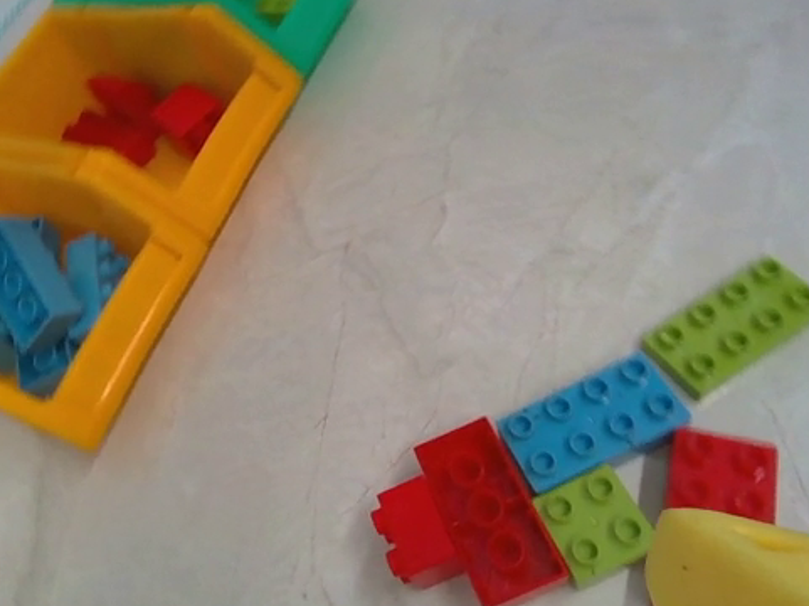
Hauling the blue brick at (623, 408) over to the small green brick at (766, 303), which side of the blue brick at (623, 408) is the trailing side, left or right?
(a) left
(b) right
-> (a)
Would nudging the blue brick at (623, 408) rightward in the camera's view give it more room from the small green brick at (766, 303)?
(a) no
(b) yes
-> (a)
Turn the image a quarter turn counterclockwise. Which of the blue brick at (623, 408) or the small green brick at (766, 303) would then be further right?
(a) the blue brick
(b) the small green brick
-> (a)
